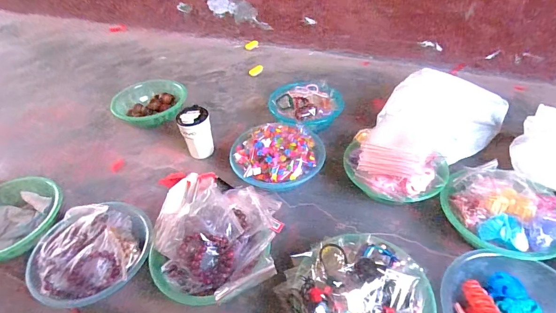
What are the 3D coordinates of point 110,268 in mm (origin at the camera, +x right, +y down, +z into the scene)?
(-329, 218, 672)

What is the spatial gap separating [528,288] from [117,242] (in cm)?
79.9

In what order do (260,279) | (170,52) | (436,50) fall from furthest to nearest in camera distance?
1. (170,52)
2. (436,50)
3. (260,279)

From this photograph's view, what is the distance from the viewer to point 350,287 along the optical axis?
57.9cm

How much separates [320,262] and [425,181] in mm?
312

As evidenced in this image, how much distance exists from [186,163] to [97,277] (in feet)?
1.285

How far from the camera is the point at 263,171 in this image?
2.733 ft

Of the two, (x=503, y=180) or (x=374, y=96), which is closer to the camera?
(x=503, y=180)

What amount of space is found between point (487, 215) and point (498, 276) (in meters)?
0.121

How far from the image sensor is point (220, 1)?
4.982 ft

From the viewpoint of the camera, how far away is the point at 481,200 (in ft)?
2.349

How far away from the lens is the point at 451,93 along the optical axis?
3.444 ft

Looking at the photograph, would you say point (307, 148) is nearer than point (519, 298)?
No

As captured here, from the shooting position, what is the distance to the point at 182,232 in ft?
2.123

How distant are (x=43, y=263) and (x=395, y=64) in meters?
1.298

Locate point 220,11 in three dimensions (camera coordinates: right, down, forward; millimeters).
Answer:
(-255, -636, 1511)

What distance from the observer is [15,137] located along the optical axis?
121.2cm

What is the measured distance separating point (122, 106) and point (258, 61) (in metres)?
0.552

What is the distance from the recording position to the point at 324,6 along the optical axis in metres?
1.414

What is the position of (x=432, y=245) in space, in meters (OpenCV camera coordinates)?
(0.336, 0.192, 0.744)

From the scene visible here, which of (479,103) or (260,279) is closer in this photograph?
(260,279)

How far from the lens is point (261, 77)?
1.309m

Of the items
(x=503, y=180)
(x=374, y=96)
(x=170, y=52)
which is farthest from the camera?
(x=170, y=52)
